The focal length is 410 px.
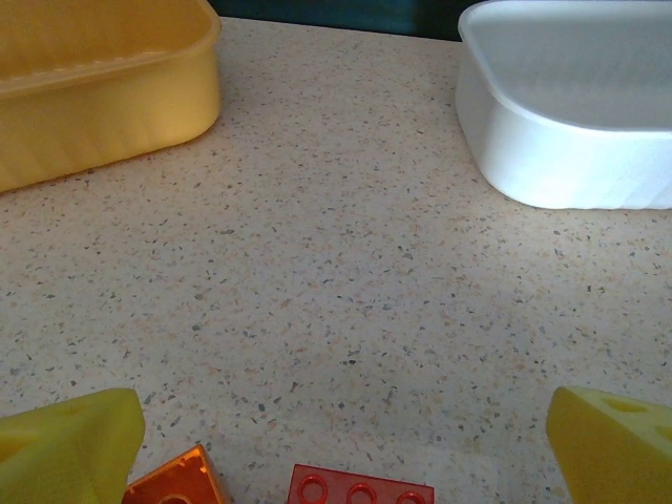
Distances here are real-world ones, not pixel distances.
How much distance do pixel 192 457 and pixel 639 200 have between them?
0.854 feet

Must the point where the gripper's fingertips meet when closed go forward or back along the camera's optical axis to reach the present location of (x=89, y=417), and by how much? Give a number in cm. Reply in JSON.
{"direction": "back", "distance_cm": 1.7}

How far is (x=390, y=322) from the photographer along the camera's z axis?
0.647ft

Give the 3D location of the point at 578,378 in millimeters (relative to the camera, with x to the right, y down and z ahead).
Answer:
(107, 54, 181)

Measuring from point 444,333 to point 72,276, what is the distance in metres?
0.190

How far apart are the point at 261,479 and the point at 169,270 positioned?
0.114 m

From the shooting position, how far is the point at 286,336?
0.192 meters

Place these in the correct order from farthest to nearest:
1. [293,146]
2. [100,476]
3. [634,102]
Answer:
[634,102]
[293,146]
[100,476]

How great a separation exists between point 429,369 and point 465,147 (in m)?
0.171

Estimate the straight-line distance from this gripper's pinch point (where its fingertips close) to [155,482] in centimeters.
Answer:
8.2

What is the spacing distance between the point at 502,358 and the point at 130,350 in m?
0.169

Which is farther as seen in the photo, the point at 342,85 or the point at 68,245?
the point at 342,85

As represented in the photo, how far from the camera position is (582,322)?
0.654ft

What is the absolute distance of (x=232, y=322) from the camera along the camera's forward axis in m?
0.195

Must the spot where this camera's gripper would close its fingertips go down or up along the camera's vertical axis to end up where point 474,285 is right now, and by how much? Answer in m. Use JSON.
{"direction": "up", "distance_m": 0.020}

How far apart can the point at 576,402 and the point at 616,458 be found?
0.013m

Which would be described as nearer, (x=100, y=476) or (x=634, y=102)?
(x=100, y=476)

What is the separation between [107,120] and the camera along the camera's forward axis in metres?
0.233

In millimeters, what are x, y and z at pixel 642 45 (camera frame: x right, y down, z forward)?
(229, -159, 307)

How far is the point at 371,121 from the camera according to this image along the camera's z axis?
0.999 ft

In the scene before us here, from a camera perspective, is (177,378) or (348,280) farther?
(348,280)

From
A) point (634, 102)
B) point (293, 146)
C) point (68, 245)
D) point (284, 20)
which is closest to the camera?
point (68, 245)

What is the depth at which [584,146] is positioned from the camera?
0.197m

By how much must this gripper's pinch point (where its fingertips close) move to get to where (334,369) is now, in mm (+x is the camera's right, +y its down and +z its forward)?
(-3, 15, 89)

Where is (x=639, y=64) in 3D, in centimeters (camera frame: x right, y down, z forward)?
(23.6, -15.0, 31.7)

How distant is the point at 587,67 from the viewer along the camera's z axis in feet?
1.056

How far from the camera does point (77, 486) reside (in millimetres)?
72
